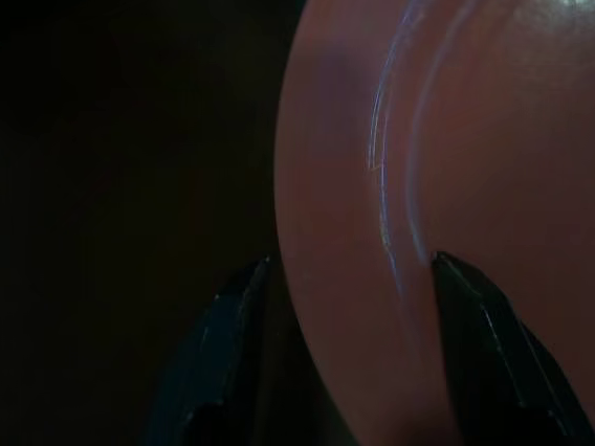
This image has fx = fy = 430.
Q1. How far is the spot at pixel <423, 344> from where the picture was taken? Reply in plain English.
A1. The distance from the camera to the spot at pixel <423, 344> is 107 millimeters.

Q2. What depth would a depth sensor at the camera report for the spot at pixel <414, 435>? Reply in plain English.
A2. The depth at the spot at pixel <414, 435> is 96 millimeters.

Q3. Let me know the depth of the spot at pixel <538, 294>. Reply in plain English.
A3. From where the picture was taken, the spot at pixel <538, 294> is about 106 millimeters away.

